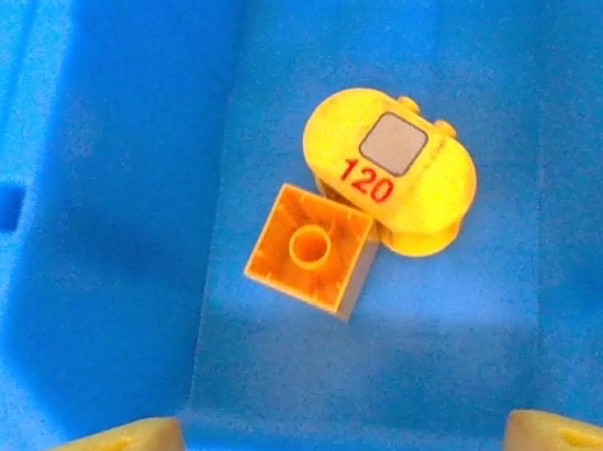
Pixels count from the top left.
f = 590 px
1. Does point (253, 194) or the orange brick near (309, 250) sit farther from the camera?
point (253, 194)
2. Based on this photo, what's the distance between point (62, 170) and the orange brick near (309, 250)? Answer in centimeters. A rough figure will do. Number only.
8
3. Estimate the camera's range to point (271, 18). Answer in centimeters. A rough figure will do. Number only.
26
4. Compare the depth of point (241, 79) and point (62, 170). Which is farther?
point (241, 79)
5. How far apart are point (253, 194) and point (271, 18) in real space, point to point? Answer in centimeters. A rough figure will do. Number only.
8
